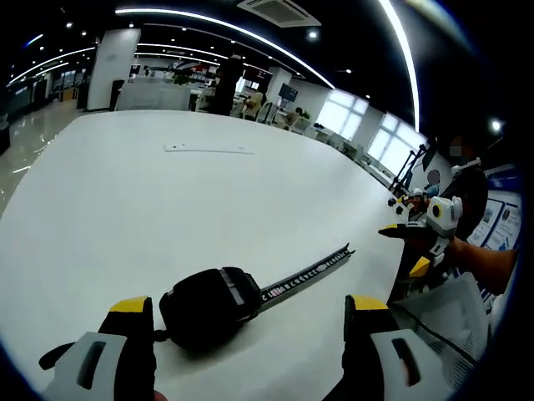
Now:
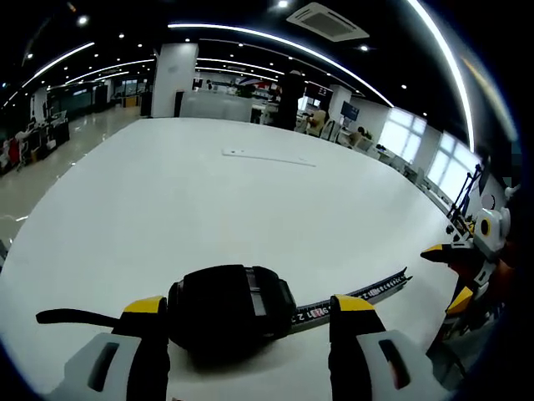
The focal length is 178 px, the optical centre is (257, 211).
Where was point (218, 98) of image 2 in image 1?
[156, 86]
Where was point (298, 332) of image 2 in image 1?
[263, 312]
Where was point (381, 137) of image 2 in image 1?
[319, 116]
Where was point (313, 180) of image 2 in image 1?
[253, 168]
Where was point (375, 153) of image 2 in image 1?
[312, 131]
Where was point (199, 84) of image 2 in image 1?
[137, 71]
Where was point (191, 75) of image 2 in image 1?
[130, 62]
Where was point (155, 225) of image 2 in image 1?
[118, 236]
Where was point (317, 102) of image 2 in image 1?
[255, 84]
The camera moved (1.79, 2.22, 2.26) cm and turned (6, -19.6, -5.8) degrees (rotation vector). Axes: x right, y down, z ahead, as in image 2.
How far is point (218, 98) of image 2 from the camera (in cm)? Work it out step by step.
Same point in image 1: (156, 86)
Lens distortion: too large to triangulate
Depth ≈ 90.7 cm
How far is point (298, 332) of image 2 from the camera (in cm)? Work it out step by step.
Same point in image 1: (263, 312)
Lens distortion: too large to triangulate
Depth ≈ 14.1 cm
